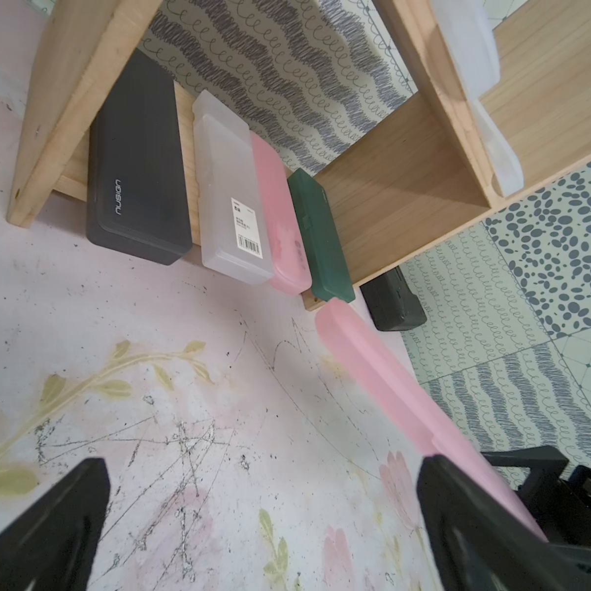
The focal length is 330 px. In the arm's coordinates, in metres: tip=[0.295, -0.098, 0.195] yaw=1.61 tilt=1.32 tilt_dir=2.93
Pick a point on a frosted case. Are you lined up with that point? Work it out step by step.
Frosted case: at (231, 205)
Spot straight below the gripper: (50, 545)
Gap right in the picture ~ 0.031 m
Gap up in the picture ~ 0.241 m
Picture right, in the arm's axes = (cos(yaw), sin(yaw)) = (cos(1.61), sin(1.61)) = (-0.039, 0.999)
Picture up, in the arm's axes = (-sin(yaw), cos(yaw)) = (-0.999, -0.039)
Move = gap right * picture right + gap up * picture up = 0.031 * (-0.039, 0.999) + 0.241 * (-0.999, -0.039) = (-0.242, 0.022) m
New position = tip + move = (0.295, -0.098) + (-0.242, 0.022) = (0.053, -0.076) m
Length of the move = sqrt((-0.242)**2 + 0.022**2) = 0.243 m
Lined up (within 0.02 m)? 0.243 >= 0.02, so no
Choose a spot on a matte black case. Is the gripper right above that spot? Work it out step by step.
Matte black case: at (135, 169)
Spot straight below the gripper: (50, 545)
Gap right in the picture ~ -0.055 m, after correcting for the viewing angle (in raw pixels, the point is right of the landing spot)
Gap up in the picture ~ 0.194 m
Picture right, in the arm's axes = (cos(yaw), sin(yaw)) = (cos(1.61), sin(1.61)) = (-0.039, 0.999)
Picture up, in the arm's axes = (-sin(yaw), cos(yaw)) = (-0.999, -0.039)
Move = gap right * picture right + gap up * picture up = -0.055 * (-0.039, 0.999) + 0.194 * (-0.999, -0.039) = (-0.192, -0.063) m
New position = tip + move = (0.295, -0.098) + (-0.192, -0.063) = (0.103, -0.161) m
Length of the move = sqrt((-0.192)**2 + (-0.063)**2) = 0.202 m
Lined up (within 0.02 m)? 0.202 >= 0.02, so no
